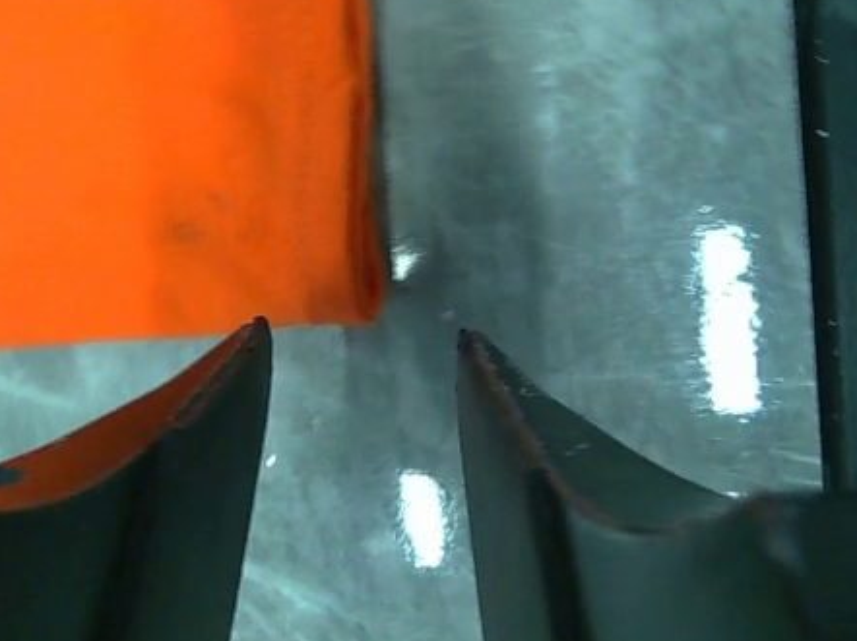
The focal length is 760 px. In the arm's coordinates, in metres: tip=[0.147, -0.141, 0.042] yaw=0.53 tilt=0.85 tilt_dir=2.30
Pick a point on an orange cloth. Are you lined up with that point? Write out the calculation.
Orange cloth: pixel (74, 24)
Where the gripper would land, going straight down: (404, 320)
Offset right in the picture ~ -0.088 m
Offset up in the picture ~ 0.075 m
Picture right, in the arm's axes = (cos(yaw), sin(yaw)) = (cos(0.53), sin(0.53)) = (0.863, 0.506)
Picture up, in the arm's axes = (-sin(yaw), cos(yaw)) = (-0.506, 0.863)
Move = offset right * picture right + offset up * picture up = -0.088 * (0.863, 0.506) + 0.075 * (-0.506, 0.863) = (-0.114, 0.020) m
New position = tip + move = (0.147, -0.141) + (-0.114, 0.020) = (0.033, -0.121) m
Distance to move = sqrt((-0.114)**2 + 0.020**2) = 0.116 m
Lined up (within 0.02 m)? 0.116 >= 0.02, so no
